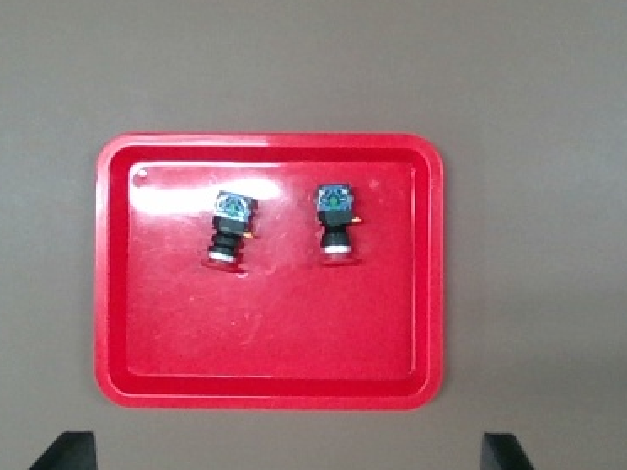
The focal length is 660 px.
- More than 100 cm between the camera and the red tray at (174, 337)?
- no
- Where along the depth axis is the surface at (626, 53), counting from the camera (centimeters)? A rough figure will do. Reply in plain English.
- Close to 65 cm.
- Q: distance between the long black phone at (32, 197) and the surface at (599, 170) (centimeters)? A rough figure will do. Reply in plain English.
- I don't see a long black phone.
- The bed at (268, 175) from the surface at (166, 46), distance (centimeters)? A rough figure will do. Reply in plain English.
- This photo doesn't show any bed.
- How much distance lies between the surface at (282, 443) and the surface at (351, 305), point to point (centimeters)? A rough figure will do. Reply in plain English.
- About 15 cm apart.
